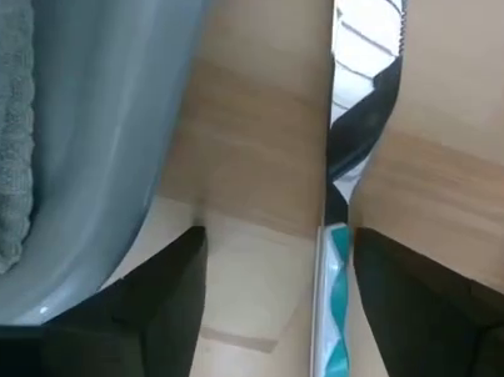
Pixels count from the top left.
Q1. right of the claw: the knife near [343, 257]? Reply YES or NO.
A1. YES.

